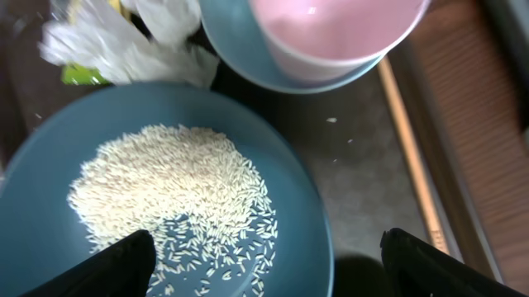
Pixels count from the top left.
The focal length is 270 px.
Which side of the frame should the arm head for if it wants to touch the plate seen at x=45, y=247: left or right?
left
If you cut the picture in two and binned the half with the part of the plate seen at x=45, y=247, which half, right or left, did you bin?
left
